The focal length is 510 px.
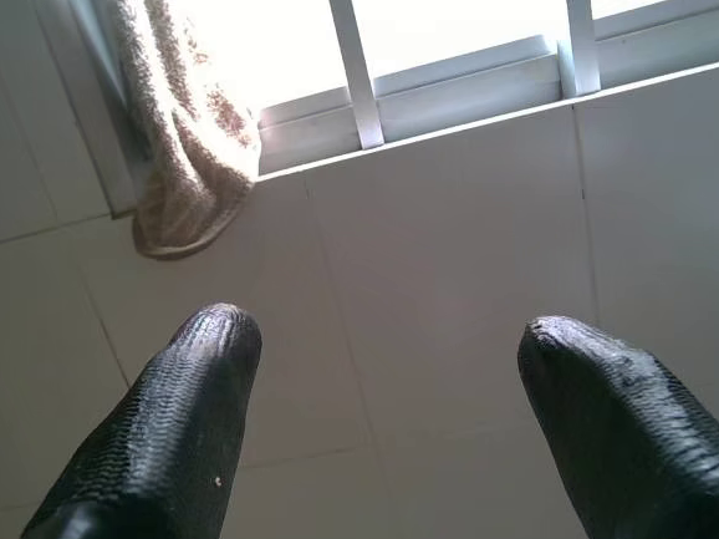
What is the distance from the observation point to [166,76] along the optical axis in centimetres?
35.7

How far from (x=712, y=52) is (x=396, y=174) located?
278 mm

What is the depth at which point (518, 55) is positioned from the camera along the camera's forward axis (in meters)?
0.414

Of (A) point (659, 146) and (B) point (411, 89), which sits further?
(B) point (411, 89)

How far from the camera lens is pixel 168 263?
0.380 meters

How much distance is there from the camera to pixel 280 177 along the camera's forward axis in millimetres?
359

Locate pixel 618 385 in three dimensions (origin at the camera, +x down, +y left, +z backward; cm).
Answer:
(1.6, -3.6, -7.0)

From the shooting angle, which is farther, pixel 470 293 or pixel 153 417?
pixel 470 293

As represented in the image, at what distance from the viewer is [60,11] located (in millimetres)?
346

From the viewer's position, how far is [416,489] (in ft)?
1.407

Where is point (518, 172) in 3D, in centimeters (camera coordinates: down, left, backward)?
(-6.7, -11.0, -35.0)

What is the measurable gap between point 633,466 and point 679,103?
1.140 ft

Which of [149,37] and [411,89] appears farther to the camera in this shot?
[411,89]

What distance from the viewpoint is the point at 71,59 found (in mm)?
355

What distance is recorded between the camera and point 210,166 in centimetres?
34.8

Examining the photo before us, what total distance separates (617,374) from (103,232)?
38.5cm

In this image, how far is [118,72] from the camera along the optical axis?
0.368 m

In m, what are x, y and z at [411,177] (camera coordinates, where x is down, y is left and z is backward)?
(-0.064, -0.036, -0.355)

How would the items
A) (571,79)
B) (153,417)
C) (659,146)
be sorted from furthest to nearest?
(571,79), (659,146), (153,417)

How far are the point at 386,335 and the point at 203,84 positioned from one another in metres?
0.238

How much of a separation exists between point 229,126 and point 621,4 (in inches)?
12.93

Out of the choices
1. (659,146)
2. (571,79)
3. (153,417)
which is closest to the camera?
(153,417)

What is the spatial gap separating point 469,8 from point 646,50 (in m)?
0.144
